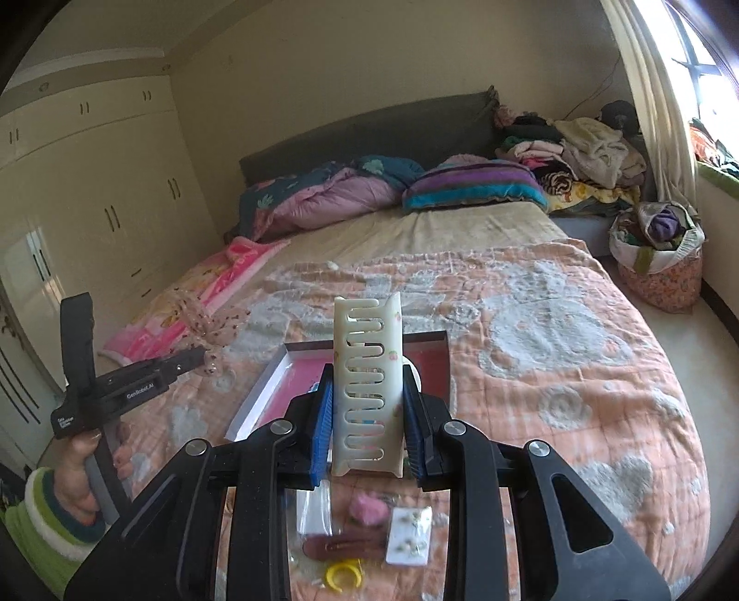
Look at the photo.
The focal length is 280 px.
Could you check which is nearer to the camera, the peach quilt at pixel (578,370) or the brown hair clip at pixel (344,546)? The brown hair clip is closest.
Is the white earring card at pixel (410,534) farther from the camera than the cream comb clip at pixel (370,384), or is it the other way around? It would be the white earring card.
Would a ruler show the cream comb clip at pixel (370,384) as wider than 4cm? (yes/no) no
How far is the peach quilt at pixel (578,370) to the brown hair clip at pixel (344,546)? 366mm
